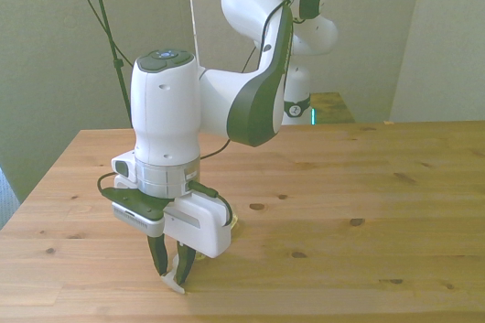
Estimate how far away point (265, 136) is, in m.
0.487
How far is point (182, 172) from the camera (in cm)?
45.9
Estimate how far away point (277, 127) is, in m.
0.497
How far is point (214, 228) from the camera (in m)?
0.458
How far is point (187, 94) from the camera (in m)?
0.423
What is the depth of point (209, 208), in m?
0.457
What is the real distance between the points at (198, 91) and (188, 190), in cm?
13.2
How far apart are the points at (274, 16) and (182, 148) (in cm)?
26.0
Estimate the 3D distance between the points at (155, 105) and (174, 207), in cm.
15.0
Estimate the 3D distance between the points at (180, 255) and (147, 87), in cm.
25.5
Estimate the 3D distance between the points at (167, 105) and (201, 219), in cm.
15.1
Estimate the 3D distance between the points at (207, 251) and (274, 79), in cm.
24.8
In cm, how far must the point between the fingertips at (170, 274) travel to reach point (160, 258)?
3.1
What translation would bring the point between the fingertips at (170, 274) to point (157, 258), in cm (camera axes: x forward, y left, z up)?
-0.4, 2.0, 2.8
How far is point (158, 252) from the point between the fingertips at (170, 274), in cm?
4.3
